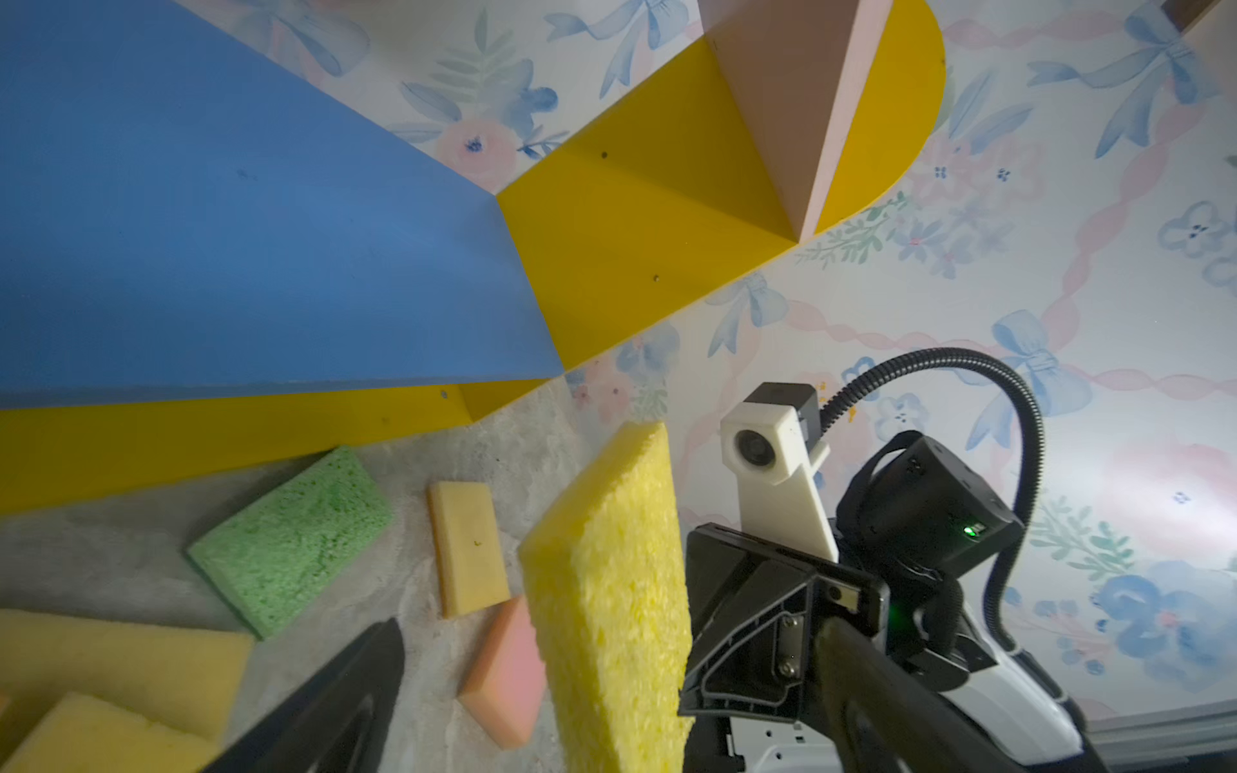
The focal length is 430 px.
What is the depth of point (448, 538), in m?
0.402
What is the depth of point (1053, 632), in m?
0.601
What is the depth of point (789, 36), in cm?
19.1
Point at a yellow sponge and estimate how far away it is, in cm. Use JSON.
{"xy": [603, 549], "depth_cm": 10.4}
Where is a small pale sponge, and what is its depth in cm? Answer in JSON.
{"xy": [474, 586], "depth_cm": 40.6}
